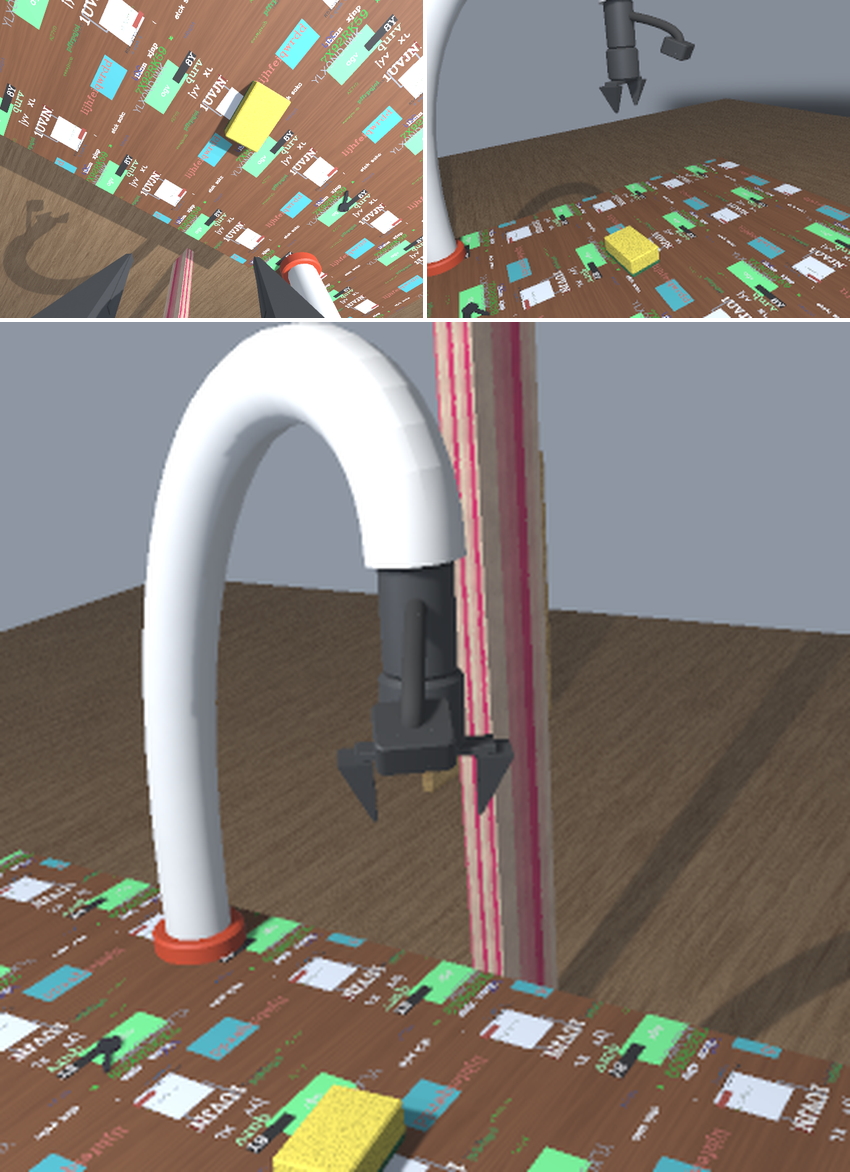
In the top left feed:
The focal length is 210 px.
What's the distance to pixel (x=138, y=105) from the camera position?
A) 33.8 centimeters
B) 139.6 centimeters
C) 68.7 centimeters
A)
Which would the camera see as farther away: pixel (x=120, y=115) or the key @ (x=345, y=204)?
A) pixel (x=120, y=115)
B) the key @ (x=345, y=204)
B)
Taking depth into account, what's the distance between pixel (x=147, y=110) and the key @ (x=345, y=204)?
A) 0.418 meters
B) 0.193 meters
A)
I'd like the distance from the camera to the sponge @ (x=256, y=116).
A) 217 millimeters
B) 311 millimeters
B)
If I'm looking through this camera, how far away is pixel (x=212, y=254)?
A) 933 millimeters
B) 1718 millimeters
B)
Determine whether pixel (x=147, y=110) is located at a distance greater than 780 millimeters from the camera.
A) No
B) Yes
A)
